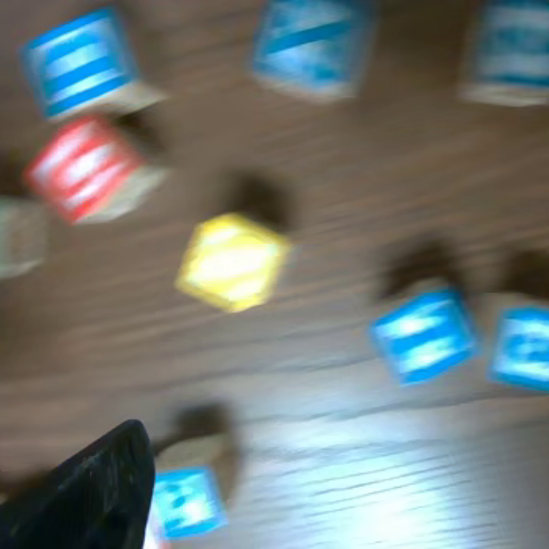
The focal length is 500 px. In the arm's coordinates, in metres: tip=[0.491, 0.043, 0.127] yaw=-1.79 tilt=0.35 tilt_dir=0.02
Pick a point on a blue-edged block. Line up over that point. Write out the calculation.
Blue-edged block: pixel (423, 334)
Going straight down, the gripper lands at: (373, 323)
Gap right in the picture ≈ 0.020 m
Gap up in the picture ≈ 0.001 m
Picture right, in the arm's axes = (cos(yaw), sin(yaw)) = (cos(-1.79), sin(-1.79)) = (-0.217, -0.976)
Picture up, in the arm's axes = (-sin(yaw), cos(yaw)) = (0.976, -0.217)
Move = gap right × picture right + gap up × picture up = 0.020 × (-0.217, -0.976) + 0.001 × (0.976, -0.217) = (-0.003, -0.020) m
New position = tip + move = (0.491, 0.043) + (-0.003, -0.020) = (0.488, 0.023) m
Length of the move = √((-0.003)² + (-0.020)²) = 0.02022 m
Lined up to begin with (within 0.02 m)? 0.02022 ≥ 0.02, so no
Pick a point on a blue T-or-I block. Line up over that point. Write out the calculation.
Blue T-or-I block: pixel (542, 336)
Going straight down, the gripper lands at: (373, 323)
Gap right in the picture ≈ 0.066 m
Gap up in the picture ≈ 0.001 m
Picture right, in the arm's axes = (cos(yaw), sin(yaw)) = (cos(-1.79), sin(-1.79)) = (-0.217, -0.976)
Picture up, in the arm's axes = (-sin(yaw), cos(yaw)) = (0.976, -0.217)
Move = gap right × picture right + gap up × picture up = 0.066 × (-0.217, -0.976) + 0.001 × (0.976, -0.217) = (-0.013, -0.065) m
New position = tip + move = (0.491, 0.043) + (-0.013, -0.065) = (0.478, -0.022) m
Length of the move = √((-0.013)² + (-0.065)²) = 0.066 m
Lined up to begin with (within 0.02 m)? 0.066 ≥ 0.02, so no
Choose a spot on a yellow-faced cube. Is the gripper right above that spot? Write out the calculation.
Yellow-faced cube: pixel (237, 250)
Going straight down, the gripper lands at: (373, 323)
Gap right in the picture ≈ -0.053 m
Gap up in the picture ≈ 0.033 m
Picture right, in the arm's axes = (cos(yaw), sin(yaw)) = (cos(-1.79), sin(-1.79)) = (-0.217, -0.976)
Picture up, in the arm's axes = (-sin(yaw), cos(yaw)) = (0.976, -0.217)
Move = gap right × picture right + gap up × picture up = -0.053 × (-0.217, -0.976) + 0.033 × (0.976, -0.217) = (0.044, 0.045) m
New position = tip + move = (0.491, 0.043) + (0.044, 0.045) = (0.535, 0.088) m
Length of the move = √(0.044² + 0.045²) = 0.063 m
Lined up (within 0.02 m)? 0.063 ≥ 0.02, so no
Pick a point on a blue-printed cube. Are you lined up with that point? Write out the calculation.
Blue-printed cube: pixel (317, 31)
Going straight down, the gripper lands at: (373, 323)
Gap right in the picture ≈ -0.019 m
Gap up in the picture ≈ 0.115 m
Picture right, in the arm's axes = (cos(yaw), sin(yaw)) = (cos(-1.79), sin(-1.79)) = (-0.217, -0.976)
Picture up, in the arm's axes = (-sin(yaw), cos(yaw)) = (0.976, -0.217)
Move = gap right × picture right + gap up × picture up = -0.019 × (-0.217, -0.976) + 0.115 × (0.976, -0.217) = (0.116, -0.006) m
New position = tip + move = (0.491, 0.043) + (0.116, -0.006) = (0.607, 0.037) m
Length of the move = √(0.116² + (-0.006)²) = 0.116 m
Lined up (within 0.02 m)? 0.116 ≥ 0.02, so no
